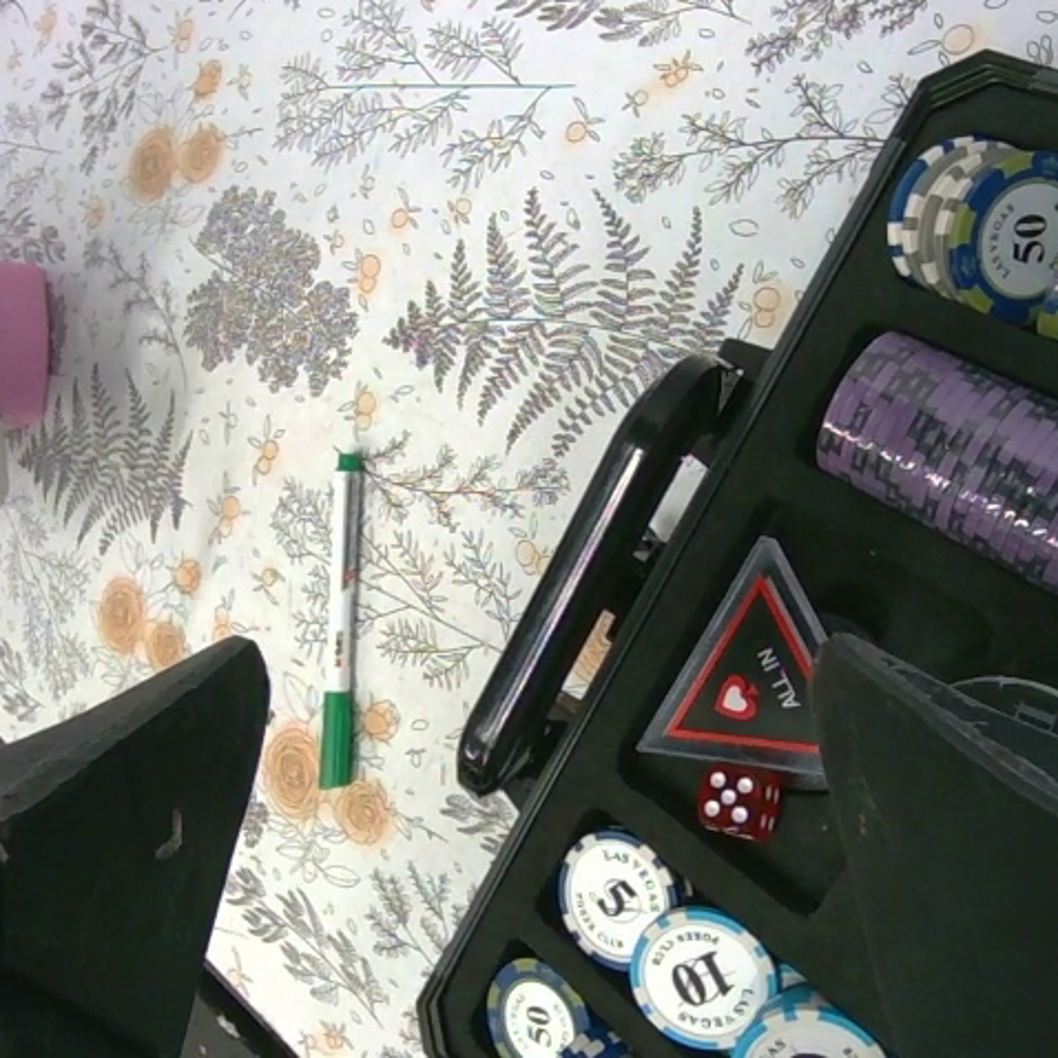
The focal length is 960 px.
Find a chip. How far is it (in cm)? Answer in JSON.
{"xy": [707, 974], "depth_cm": 25.9}
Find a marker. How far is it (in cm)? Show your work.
Position in the image: (341, 631)
Edge pixels: (335, 787), (353, 453)
Apparent span = √((353 - 335)² + (787 - 453)²) = 334 px
Real span ≈ 13.9 cm
Depth = focal length · real span / apparent span = 960 · 13.9 / 334 = 40.0 cm
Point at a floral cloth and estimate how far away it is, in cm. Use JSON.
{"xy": [392, 215], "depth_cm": 40.9}
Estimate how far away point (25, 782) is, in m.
0.088
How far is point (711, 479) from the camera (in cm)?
26.8
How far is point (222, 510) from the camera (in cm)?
45.7
